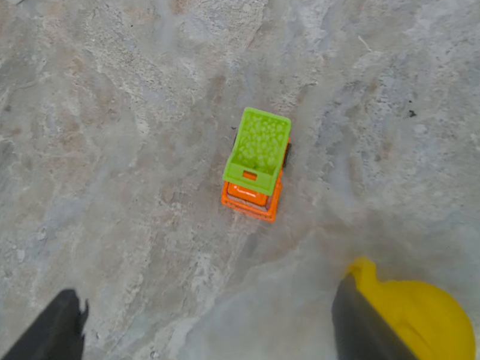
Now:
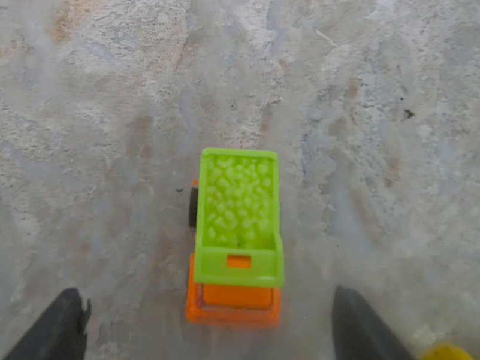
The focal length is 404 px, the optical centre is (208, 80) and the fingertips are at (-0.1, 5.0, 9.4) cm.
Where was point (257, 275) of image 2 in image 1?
[259, 186]
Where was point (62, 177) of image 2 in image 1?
[165, 103]
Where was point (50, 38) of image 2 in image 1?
[170, 10]
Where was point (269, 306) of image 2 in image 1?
[265, 206]
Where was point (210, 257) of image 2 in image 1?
[233, 169]
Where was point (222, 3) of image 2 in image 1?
[291, 3]
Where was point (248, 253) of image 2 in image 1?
[256, 172]
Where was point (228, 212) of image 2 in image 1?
[251, 148]
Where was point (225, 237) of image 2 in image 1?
[247, 161]
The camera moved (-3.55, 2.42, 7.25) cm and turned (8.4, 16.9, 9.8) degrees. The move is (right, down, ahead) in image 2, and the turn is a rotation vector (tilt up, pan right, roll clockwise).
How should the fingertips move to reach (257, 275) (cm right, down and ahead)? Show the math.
In image 1: (259, 186)
Lens distortion: small
Without the rotation = (259, 186) rotated by (-8.4, -16.9, -9.8) degrees = (162, 252)
Shift in x = 162 - 257 = -95 px
Pixels from centre = 162 - 208 = -46 px
Depth = (focal length * move right - pixels from centre * move ahead) / shift = (404 * (-3.55) - (-46) * 7.25) / (-95) = (-1434.2 - (-333.5)) / (-95) = -1100.7 / (-95) = 11.6 cm
Right of the camera ≈ 1.4 cm
Down from the camera ≈ 5.3 cm
From the fingertips = (right, down, depth) - fingertips = (1.4, 5.3, 11.6) - (-0.1, 5.0, 9.4) = (1.5, 0.3, 2.2) cm
If I closed now, would that point be between the fingertips? no
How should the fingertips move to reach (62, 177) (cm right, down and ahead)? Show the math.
In image 1: (165, 103)
Lens distortion: small
Without the rotation = (165, 103) rotated by (-8.4, -16.9, -9.8) degrees = (45, 186)
Shift in x = 45 - 62 = -17 px
Pixels from centre = 45 - 208 = -163 px
Depth = (focal length * move right - pixels from centre * move ahead) / shift = (404 * (-3.55) - (-163) * 7.25) / (-17) = (-1434.2 - (-1181.75)) / (-17) = -252.45 / (-17) = 14.8 cm
Right of the camera ≈ -5.3 cm
Down from the camera ≈ 3.3 cm
From the fingertips = (right, down, depth) - fingertips = (-5.3, 3.3, 14.8) - (-0.1, 5.0, 9.4) = (-5.2, -1.7, 5.4) cm
If I closed now, would that point be between the fingertips? no
